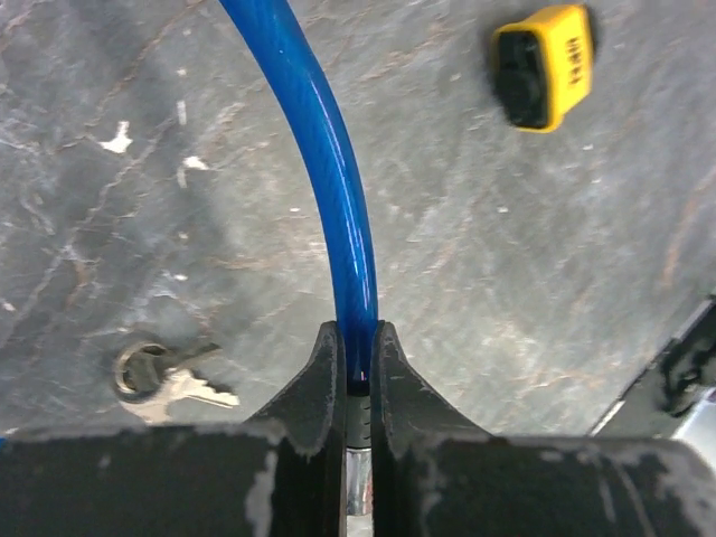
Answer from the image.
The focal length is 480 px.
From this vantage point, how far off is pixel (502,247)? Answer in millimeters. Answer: 266 mm
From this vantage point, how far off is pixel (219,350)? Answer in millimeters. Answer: 198 mm
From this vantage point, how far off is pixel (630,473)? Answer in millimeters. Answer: 31 mm
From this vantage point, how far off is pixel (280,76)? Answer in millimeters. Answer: 106 mm
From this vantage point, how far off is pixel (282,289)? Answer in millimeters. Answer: 204 mm
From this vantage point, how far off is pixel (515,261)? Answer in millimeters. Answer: 274 mm
